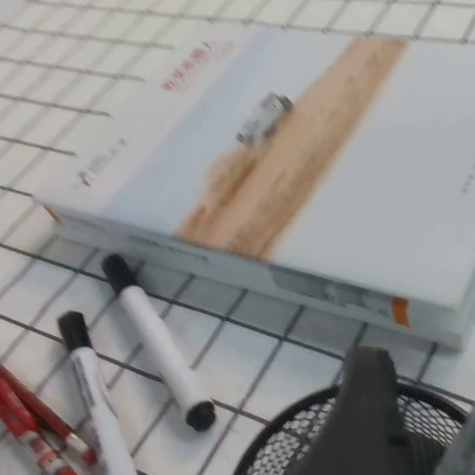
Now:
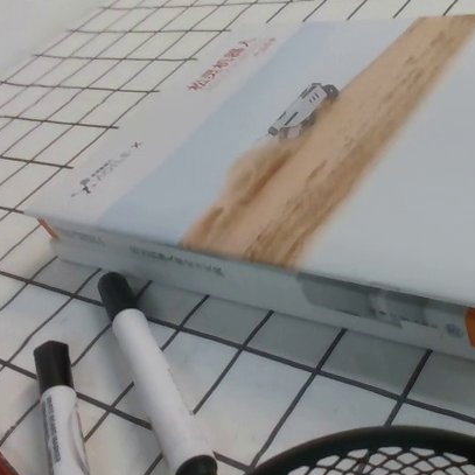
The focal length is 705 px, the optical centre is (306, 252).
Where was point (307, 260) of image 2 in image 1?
[276, 255]
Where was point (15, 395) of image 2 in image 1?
[42, 353]
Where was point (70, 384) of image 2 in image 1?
[90, 346]
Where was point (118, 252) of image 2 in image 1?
[117, 238]
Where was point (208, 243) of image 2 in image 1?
[197, 236]
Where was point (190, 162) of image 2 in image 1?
[174, 164]
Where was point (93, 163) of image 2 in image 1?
[86, 156]
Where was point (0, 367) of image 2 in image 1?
[24, 330]
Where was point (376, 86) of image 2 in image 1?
[324, 103]
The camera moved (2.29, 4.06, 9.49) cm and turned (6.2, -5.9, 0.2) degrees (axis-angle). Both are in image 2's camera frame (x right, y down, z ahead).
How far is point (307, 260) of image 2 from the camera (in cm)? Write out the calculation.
In image 1: (276, 255)
Lens distortion: small
With the camera's turn undone = (276, 255) rotated by (-6.2, 5.9, -0.2) degrees = (349, 332)
Shift in y = 332 - 260 = 72 px
Pixels from centre = 332 - 252 = 80 px
Depth = (focal length * move down - pixels from centre * move ahead) / shift = (705 * 4.06 - 80 * 9.49) / 72 = (2862.3 - 759.2) / 72 = 2103.1 / 72 = 29.2 cm
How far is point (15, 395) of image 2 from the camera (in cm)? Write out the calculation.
In image 1: (42, 353)
Lens distortion: small
With the camera's turn undone = (42, 353) rotated by (-6.2, 5.9, -0.2) degrees = (118, 429)
Shift in x = 118 - 15 = 103 px
Pixels from centre = 118 - 306 = -188 px
Depth = (focal length * move right - pixels from centre * move ahead) / shift = (705 * 2.29 - (-188) * 9.49) / 103 = (1614.45 - (-1784.12)) / 103 = 3398.57 / 103 = 33.0 cm
